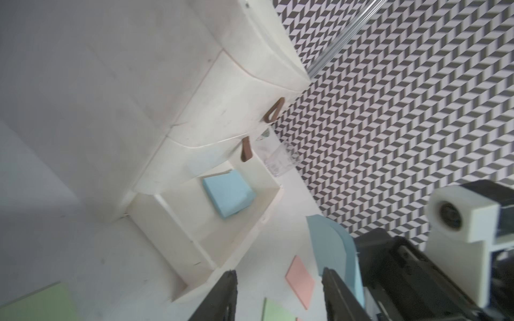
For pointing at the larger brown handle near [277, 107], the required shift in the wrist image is up.
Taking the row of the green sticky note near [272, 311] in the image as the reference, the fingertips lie above it.
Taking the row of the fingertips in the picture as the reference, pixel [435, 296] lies below it.
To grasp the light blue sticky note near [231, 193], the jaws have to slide left.
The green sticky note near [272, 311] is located 28 cm from the end effector's fingertips.
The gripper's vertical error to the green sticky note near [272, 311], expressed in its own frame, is 25 cm down.
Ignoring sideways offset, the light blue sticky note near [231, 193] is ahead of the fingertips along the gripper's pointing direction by 25 cm.
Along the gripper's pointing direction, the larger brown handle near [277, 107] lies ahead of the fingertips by 19 cm.
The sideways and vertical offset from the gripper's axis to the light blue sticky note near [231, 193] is 8 cm to the left and 12 cm down.
